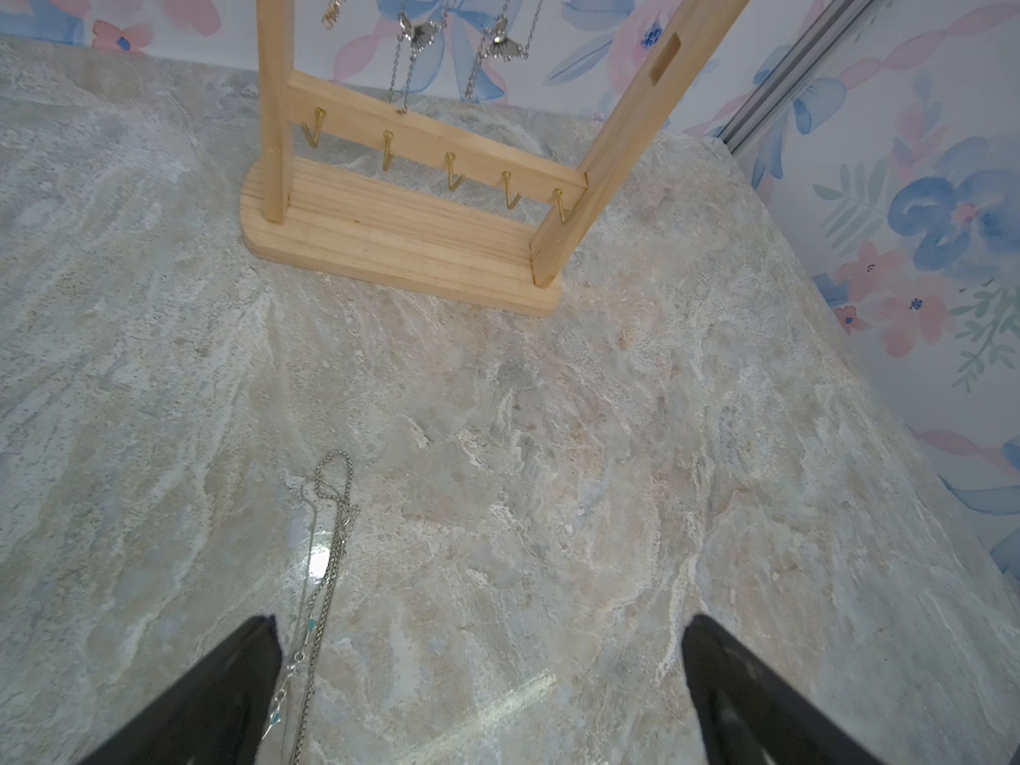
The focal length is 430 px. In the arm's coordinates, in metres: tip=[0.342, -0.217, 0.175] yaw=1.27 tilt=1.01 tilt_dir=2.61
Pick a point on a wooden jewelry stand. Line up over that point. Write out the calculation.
Wooden jewelry stand: pixel (322, 218)
Spot straight below the gripper: (376, 635)
Offset right in the picture ≈ -0.071 m
Offset up in the picture ≈ 0.251 m
Picture right, in the arm's axes = (cos(yaw), sin(yaw)) = (cos(1.27), sin(1.27)) = (0.296, 0.955)
Picture up, in the arm's axes = (-sin(yaw), cos(yaw)) = (-0.955, 0.296)
Move = offset right * picture right + offset up * picture up = -0.071 * (0.296, 0.955) + 0.251 * (-0.955, 0.296) = (-0.261, 0.006) m
Goal = tip + move = (0.342, -0.217) + (-0.261, 0.006) = (0.081, -0.211) m
Length of the move = sqrt((-0.261)^2 + 0.006^2) = 0.261 m
Lined up to begin with (within 0.02 m)? 0.261 >= 0.02, so no
